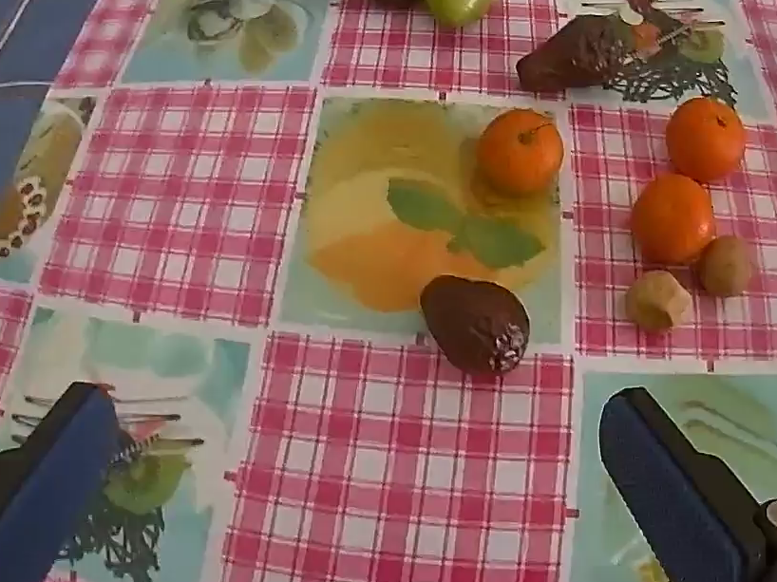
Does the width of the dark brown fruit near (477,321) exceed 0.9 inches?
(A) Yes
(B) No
(A) Yes
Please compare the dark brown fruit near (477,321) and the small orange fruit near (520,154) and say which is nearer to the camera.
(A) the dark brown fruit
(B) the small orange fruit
(A) the dark brown fruit
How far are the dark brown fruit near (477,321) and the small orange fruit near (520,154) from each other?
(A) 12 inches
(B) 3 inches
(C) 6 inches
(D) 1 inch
(B) 3 inches
